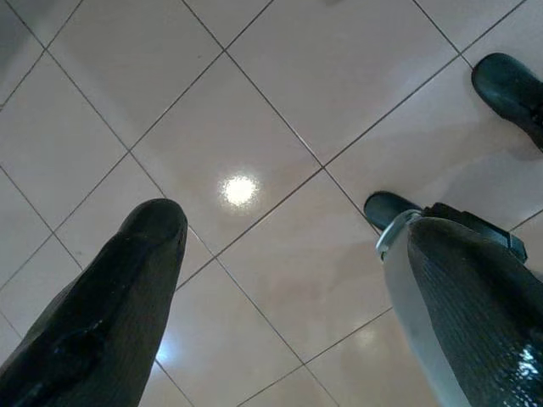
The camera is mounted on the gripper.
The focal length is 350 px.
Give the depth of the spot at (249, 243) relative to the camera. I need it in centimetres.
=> 70.1 cm from the camera.
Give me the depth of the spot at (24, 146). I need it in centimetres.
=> The camera is 81.9 cm from the spot at (24, 146).
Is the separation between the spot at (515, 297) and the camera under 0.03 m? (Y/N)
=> N.
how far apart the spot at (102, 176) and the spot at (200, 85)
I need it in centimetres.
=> approx 31.2 cm
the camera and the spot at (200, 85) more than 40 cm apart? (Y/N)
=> Y.
